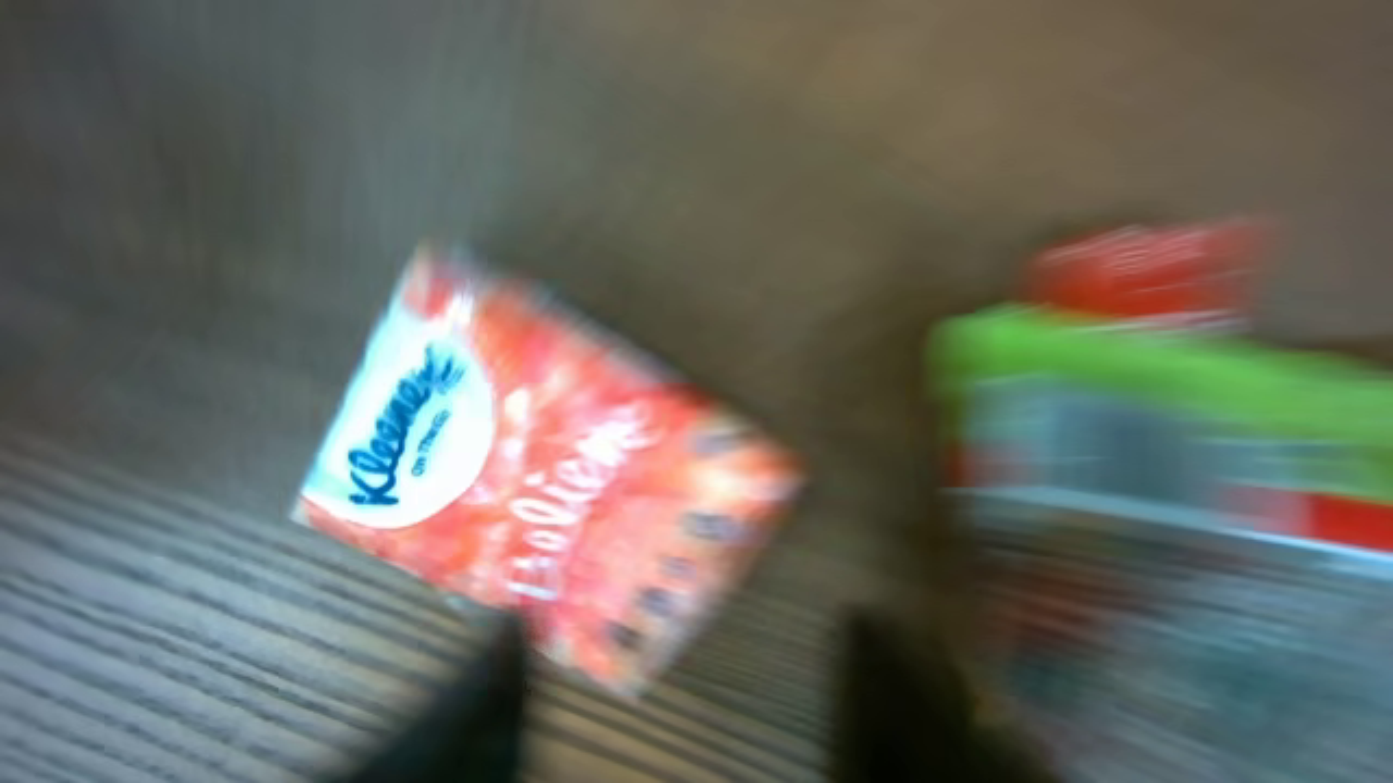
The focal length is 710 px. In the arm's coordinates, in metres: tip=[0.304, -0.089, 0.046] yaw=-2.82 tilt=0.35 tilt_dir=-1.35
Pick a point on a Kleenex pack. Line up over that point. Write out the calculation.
Kleenex pack: at (545, 490)
Where the gripper would land: (687, 563)
Error right in the image ≈ -0.025 m
Error up in the image ≈ 0.013 m
Image right, in the arm's axes = (cos(yaw), sin(yaw)) = (cos(-2.82), sin(-2.82)) = (-0.949, -0.316)
Image up, in the arm's axes = (-sin(yaw), cos(yaw)) = (0.316, -0.949)
Move = error right × image right + error up × image up = -0.025 × (-0.949, -0.316) + 0.013 × (0.316, -0.949) = (0.028, -0.004) m
Goal = tip + move = (0.304, -0.089) + (0.028, -0.004) = (0.332, -0.093) m
Distance to move = √(0.028² + (-0.004)²) = 0.028 m
Lined up before the move (within 0.02 m)? 0.028 ≥ 0.02, so no
